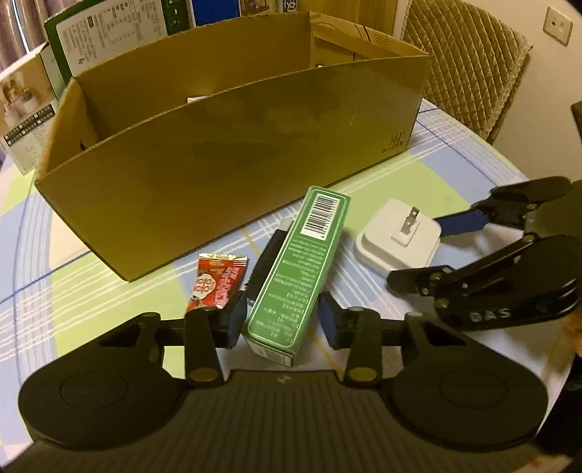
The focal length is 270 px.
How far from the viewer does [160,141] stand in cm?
13.5

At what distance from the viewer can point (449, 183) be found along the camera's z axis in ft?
0.89

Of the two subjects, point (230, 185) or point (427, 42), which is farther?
point (427, 42)

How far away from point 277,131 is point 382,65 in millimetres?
102

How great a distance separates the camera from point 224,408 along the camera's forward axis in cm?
4.9

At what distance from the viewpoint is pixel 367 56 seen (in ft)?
0.86

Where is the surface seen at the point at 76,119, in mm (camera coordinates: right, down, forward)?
(-199, -107, 187)

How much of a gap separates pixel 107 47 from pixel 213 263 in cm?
33.6

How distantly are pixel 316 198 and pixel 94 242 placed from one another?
160 millimetres

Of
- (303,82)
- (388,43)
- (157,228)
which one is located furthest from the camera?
(388,43)

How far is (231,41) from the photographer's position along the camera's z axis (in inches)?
11.15

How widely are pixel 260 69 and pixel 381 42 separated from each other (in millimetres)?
177

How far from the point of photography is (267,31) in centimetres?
29.4

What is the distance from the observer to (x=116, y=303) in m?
0.20

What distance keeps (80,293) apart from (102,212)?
118 mm

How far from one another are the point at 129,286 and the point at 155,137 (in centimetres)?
14.0

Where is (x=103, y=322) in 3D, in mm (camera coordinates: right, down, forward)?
(-154, 77, 185)

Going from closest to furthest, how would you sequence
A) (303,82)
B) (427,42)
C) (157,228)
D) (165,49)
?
(303,82) → (157,228) → (165,49) → (427,42)

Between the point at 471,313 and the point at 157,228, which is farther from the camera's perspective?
the point at 157,228

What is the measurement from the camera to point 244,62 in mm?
318

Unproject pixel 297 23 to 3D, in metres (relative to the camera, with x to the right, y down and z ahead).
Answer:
(0.019, -0.293, 0.302)

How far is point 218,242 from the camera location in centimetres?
23.1

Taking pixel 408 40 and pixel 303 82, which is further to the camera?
pixel 408 40
